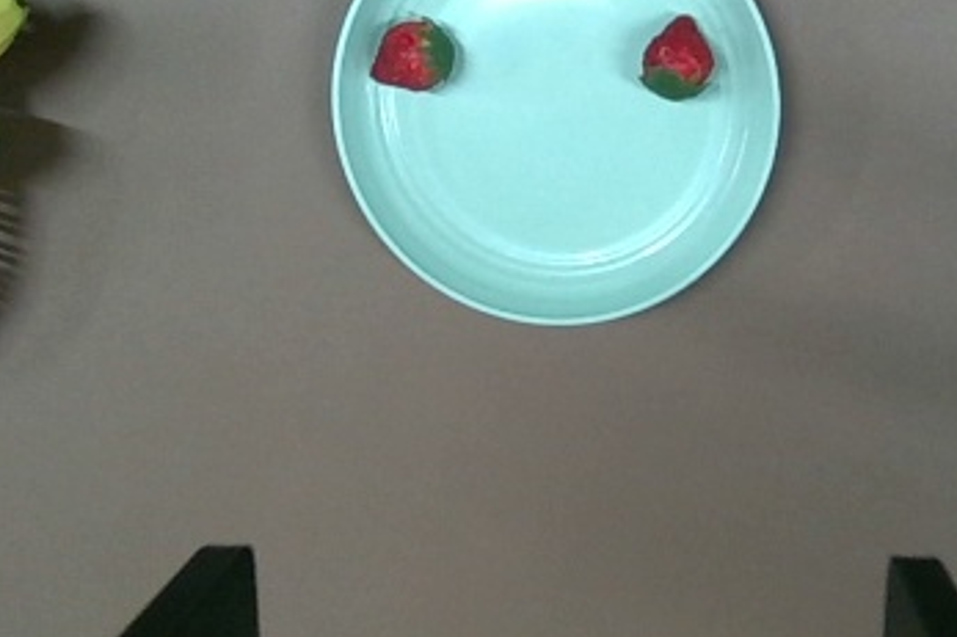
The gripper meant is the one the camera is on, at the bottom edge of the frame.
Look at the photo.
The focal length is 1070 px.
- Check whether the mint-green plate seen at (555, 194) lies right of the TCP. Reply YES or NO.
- NO
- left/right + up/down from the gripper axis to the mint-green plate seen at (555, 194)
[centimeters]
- Move 3.0 cm to the left and 4.1 cm up.
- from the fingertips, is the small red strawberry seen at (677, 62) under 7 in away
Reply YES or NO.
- NO
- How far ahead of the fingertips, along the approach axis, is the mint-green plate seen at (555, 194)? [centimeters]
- Close to 34.4 cm.
